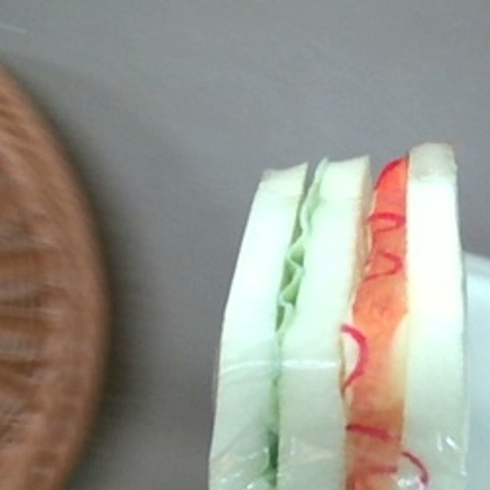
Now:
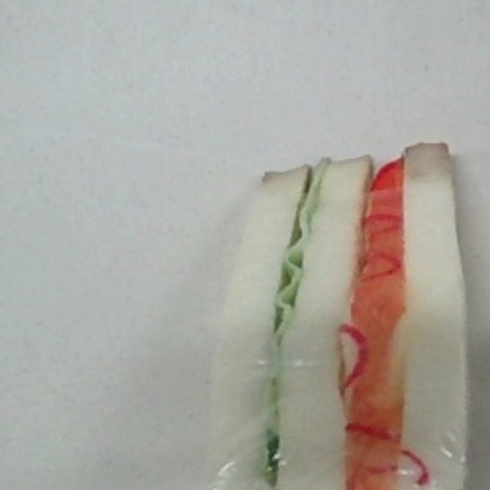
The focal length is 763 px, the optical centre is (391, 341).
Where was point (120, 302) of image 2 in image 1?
out of view
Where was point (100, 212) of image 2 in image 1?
out of view
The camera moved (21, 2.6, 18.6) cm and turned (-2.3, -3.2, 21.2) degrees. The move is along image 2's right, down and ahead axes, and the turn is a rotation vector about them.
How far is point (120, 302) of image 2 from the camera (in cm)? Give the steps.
Same point in image 1: out of view, so can't triangulate
Depth by eye ≈ 19.9 cm
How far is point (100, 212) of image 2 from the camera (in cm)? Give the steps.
Same point in image 1: out of view, so can't triangulate
Depth by eye ≈ 19.6 cm
